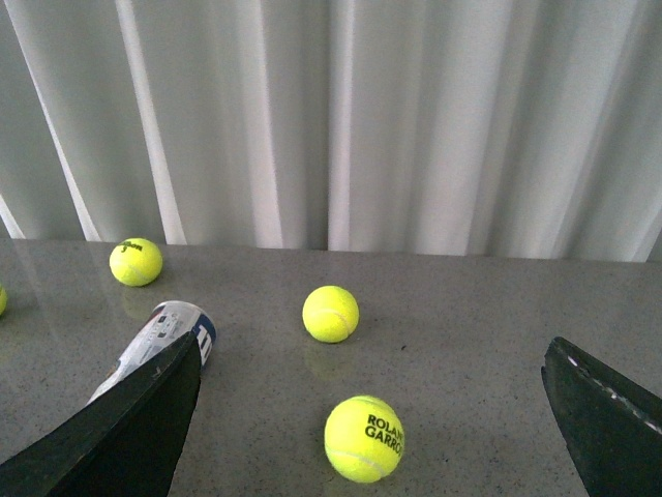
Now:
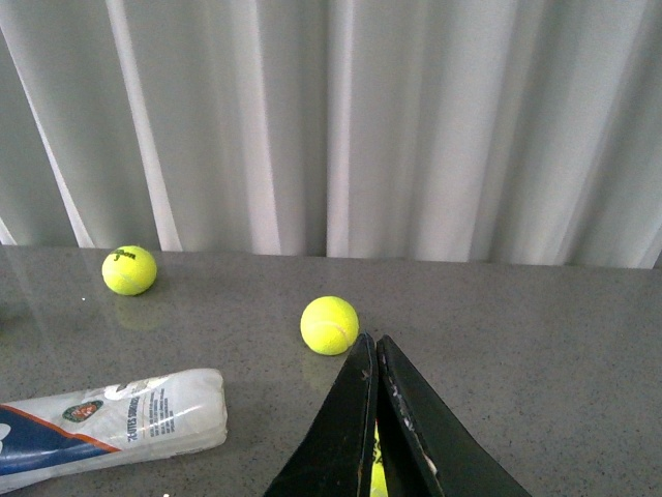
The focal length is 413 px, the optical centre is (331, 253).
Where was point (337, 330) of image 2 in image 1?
[338, 318]
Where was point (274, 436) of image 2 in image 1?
[277, 417]
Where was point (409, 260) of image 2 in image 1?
[408, 253]
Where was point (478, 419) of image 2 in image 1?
[474, 403]
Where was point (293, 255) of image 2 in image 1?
[295, 248]
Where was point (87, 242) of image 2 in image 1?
[94, 236]
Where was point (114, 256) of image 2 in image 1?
[121, 247]
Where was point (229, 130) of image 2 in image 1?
[233, 127]
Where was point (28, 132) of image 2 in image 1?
[37, 128]
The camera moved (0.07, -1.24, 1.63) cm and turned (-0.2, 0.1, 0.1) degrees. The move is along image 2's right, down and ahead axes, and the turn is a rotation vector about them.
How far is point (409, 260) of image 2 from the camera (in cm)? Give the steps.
Same point in image 1: (408, 253)
Lens distortion: small
Without the rotation = (408, 253) rotated by (0.2, -0.1, -0.1) degrees = (407, 251)
Disparity in y = 251 - 260 = -9 px, too small to triangulate
Estimated depth ~ 69.0 cm
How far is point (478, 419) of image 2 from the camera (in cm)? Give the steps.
Same point in image 1: (474, 403)
Lens distortion: small
Without the rotation = (474, 403) rotated by (0.2, -0.1, -0.1) degrees = (473, 401)
Disparity in y = 401 - 419 = -18 px
Pixels from centre = 401 - 253 = 148 px
Depth = (focal length * move down - pixels from centre * move ahead) / disparity = (413 * (-1.24) - 148 * 1.63) / (-18) = (-512.12 - 241.24) / (-18) = -753.36 / (-18) = 41.9 cm
